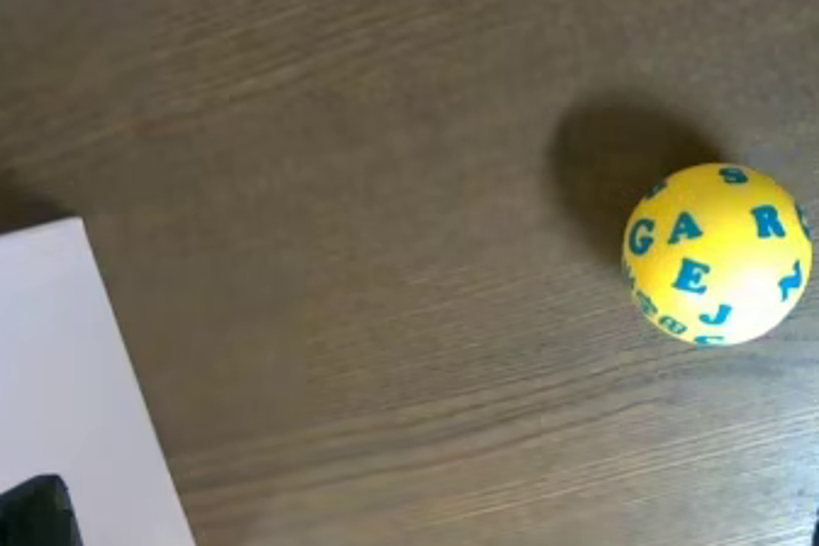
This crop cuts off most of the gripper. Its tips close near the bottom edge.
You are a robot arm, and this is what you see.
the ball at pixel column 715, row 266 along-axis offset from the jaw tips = 162 millimetres.
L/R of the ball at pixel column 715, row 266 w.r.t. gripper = Right.
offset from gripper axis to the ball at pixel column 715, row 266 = Right by 85 millimetres / down by 48 millimetres.
